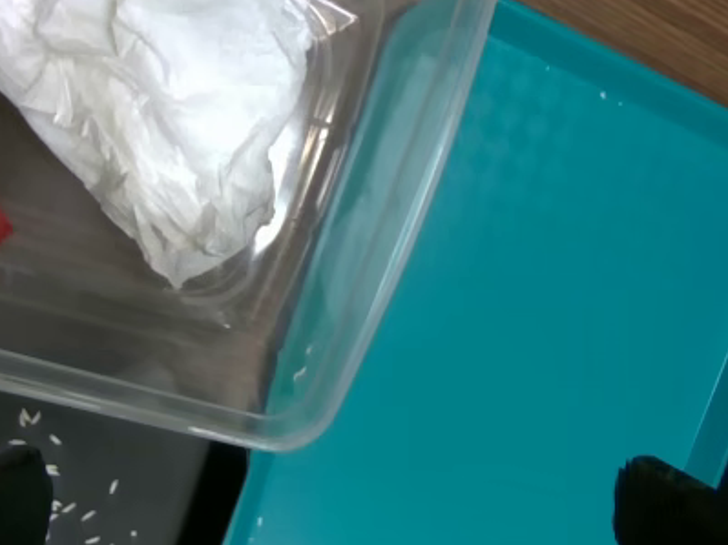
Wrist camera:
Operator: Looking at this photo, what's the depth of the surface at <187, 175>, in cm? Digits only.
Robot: 22.9
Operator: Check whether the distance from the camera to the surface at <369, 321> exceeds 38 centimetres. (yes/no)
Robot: No.
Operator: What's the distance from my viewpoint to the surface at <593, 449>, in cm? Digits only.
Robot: 36.8
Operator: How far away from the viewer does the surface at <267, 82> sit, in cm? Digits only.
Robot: 23.8
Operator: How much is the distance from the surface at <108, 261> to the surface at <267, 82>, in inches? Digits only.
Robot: 4.1
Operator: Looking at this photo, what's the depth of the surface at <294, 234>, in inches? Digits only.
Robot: 11.1
